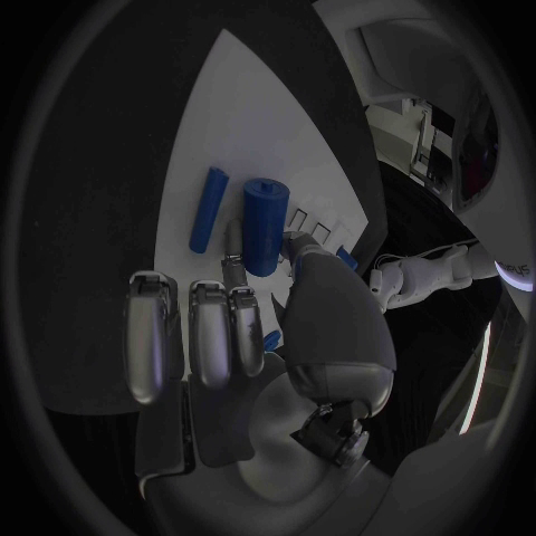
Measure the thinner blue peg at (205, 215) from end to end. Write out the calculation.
True size: about 5.1 cm
Edges: (194, 251), (220, 170)
Apparent size = sqrt((220 - 194)^2 + (251 - 170)^2) = 85 px
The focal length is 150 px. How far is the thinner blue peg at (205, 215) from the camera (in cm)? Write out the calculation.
Distance from the camera = focal length * true size / apparent size = 150 * 5.1 / 85 = 9.0 cm
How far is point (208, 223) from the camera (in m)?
0.101
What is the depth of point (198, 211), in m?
0.099
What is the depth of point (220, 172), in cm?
8.8
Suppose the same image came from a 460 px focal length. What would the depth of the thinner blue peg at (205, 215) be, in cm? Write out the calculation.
Distance from the camera = focal length * true size / apparent size = 460 * 5.1 / 85 = 27.6 cm
